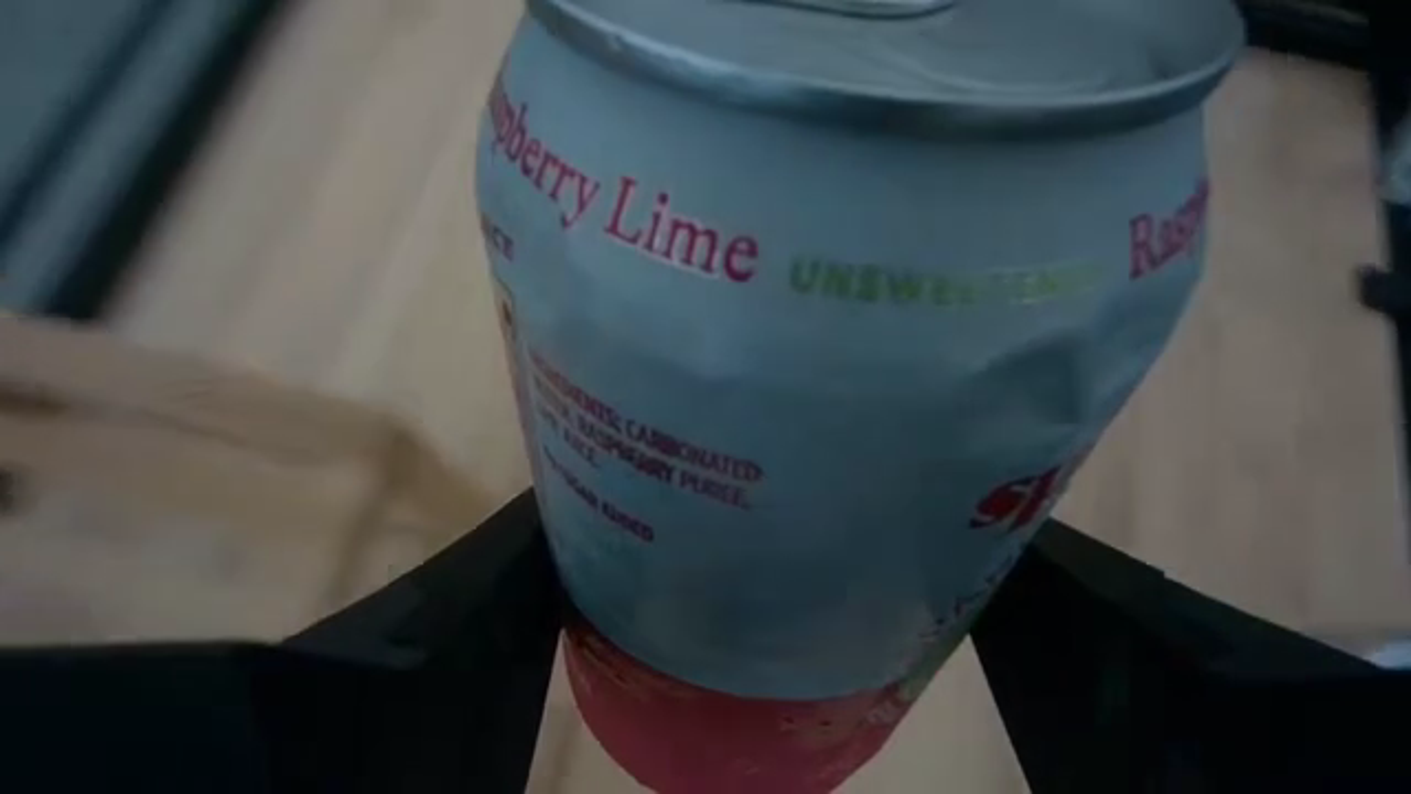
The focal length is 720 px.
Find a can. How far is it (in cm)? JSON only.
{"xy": [845, 201], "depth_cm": 4.8}
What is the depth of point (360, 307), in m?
0.39
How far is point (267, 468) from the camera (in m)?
0.35
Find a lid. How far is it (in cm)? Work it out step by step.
Location: (929, 65)
Endpoints: (618, 65), (1229, 65)
Apparent size = 1229 - 618 = 611 px
Real size: about 4.3 cm
Distance = focal length * real size / apparent size = 720 * 4.3 / 611 = 5.1 cm
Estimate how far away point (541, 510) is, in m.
0.08
